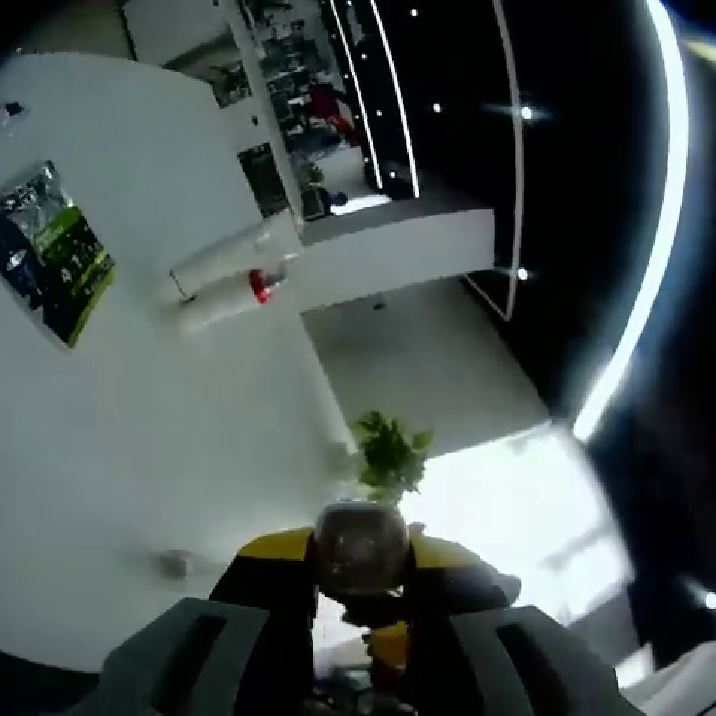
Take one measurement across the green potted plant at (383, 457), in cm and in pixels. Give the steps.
Actual size: about 24.9 cm
Edges: (361, 452), (423, 468)
Size in pixels = sqrt((423 - 361)^2 + (468 - 452)^2) = 64 px
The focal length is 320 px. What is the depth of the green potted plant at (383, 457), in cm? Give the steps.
Distance = focal length * actual size / size in pixels = 320 * 24.9 / 64 = 124.5 cm
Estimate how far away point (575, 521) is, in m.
2.01
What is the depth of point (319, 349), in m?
3.43
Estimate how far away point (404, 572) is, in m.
0.09
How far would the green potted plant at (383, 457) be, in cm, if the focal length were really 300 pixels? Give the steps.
Distance = focal length * actual size / size in pixels = 300 * 24.9 / 64 = 116.7 cm
